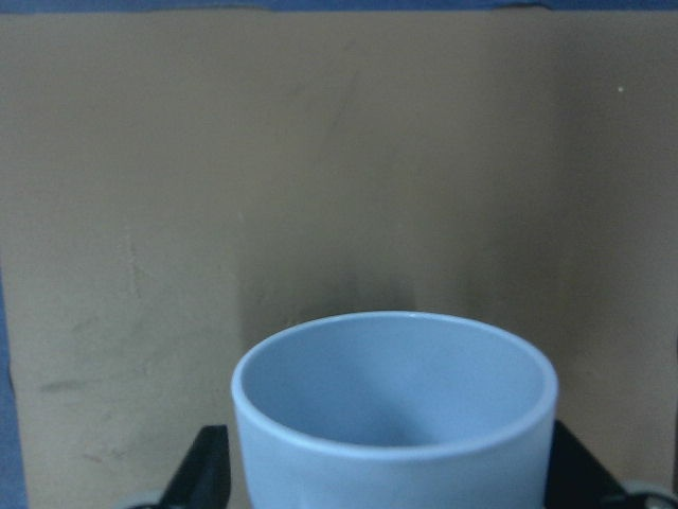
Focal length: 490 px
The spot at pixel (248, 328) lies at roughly 164 millimetres from the camera.
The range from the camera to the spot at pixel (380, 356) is 156 millimetres.
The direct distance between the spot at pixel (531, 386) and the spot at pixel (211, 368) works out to 101 millimetres.
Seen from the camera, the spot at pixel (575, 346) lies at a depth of 176 millimetres.
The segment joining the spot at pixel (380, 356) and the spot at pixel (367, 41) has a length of 100 millimetres.
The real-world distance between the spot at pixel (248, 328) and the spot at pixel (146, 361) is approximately 35 millimetres.
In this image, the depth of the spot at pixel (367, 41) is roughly 157 millimetres.
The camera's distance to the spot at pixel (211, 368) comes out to 165 millimetres.
